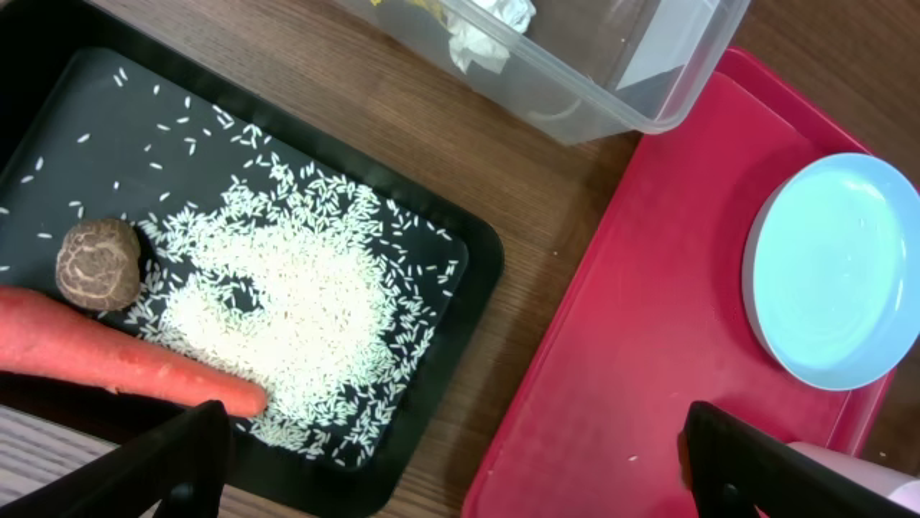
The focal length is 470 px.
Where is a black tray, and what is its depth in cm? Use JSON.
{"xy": [49, 28], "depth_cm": 23.1}
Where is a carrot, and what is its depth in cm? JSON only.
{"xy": [59, 346], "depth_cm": 22.5}
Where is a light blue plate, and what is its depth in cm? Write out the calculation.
Position in the image: (831, 253)
Endpoints: (831, 156), (831, 389)
Size in the image = 389 - 156 = 233 px
True size ≈ 18.5 cm
Distance from the camera = focal length · true size / size in the image = 470 · 18.5 / 233 = 37.3 cm
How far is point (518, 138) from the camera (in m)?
0.314
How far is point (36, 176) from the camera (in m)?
0.247
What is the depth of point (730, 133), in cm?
35.4
